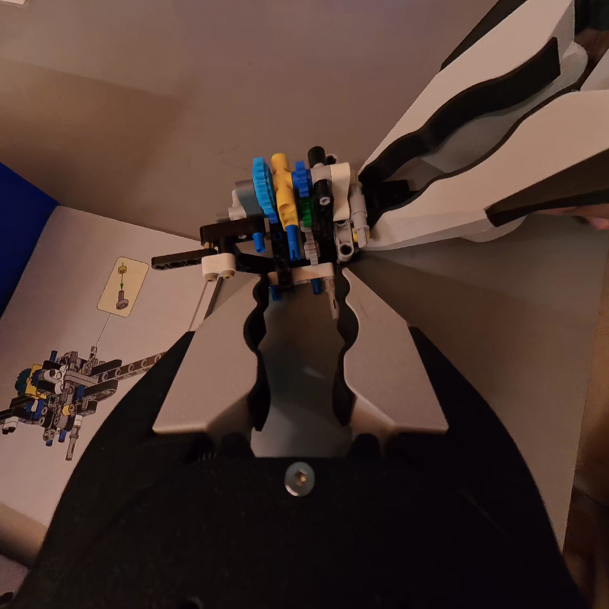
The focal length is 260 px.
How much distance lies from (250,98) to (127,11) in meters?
0.15

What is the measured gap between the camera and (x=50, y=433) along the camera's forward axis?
142 millimetres

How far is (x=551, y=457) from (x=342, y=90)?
24.9 cm

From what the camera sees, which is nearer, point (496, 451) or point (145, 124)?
point (496, 451)

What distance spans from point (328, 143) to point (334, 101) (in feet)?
0.11

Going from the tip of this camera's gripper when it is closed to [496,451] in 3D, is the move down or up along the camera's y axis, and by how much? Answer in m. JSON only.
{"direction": "down", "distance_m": 0.048}

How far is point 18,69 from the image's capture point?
0.21m

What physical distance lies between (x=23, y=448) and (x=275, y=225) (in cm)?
18.5

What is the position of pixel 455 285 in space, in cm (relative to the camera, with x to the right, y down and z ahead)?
(8.6, -1.1, 14.5)

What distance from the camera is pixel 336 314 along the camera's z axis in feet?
0.48

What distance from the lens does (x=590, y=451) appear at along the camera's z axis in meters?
0.17

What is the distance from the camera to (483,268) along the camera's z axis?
0.479 feet

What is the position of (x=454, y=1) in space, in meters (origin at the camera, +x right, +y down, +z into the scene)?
(0.110, -0.223, 0.187)

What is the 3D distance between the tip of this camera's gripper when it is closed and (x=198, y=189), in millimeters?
97

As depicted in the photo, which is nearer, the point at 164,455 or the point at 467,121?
the point at 164,455

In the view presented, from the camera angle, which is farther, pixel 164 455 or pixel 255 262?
pixel 255 262

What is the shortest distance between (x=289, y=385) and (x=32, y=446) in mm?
146

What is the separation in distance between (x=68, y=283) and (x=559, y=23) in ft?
0.85

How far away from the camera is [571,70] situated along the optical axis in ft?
0.33

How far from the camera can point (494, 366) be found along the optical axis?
0.14 m

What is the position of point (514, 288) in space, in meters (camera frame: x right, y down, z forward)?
(0.117, -0.009, 0.142)

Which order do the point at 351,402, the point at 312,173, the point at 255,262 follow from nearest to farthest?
the point at 351,402, the point at 312,173, the point at 255,262

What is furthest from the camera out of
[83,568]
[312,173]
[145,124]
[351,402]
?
[145,124]

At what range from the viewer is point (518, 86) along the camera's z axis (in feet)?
0.32

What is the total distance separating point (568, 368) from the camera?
132 mm

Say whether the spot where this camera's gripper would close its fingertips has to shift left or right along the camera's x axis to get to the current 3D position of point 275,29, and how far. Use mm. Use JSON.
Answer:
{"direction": "left", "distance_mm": 23}

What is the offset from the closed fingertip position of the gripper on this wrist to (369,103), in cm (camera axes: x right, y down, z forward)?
(4.5, -12.3, 2.3)
